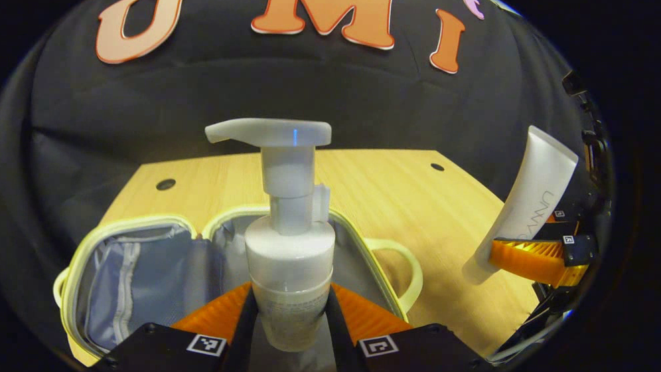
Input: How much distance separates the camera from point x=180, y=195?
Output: Looks like 416 mm.
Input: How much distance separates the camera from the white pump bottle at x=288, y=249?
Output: Looks like 85 mm.
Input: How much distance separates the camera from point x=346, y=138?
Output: Looks like 685 mm.
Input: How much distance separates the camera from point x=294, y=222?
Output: Looks like 91 mm.
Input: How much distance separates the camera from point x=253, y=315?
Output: Looks like 96 mm.
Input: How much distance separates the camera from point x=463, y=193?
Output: Looks like 579 mm.
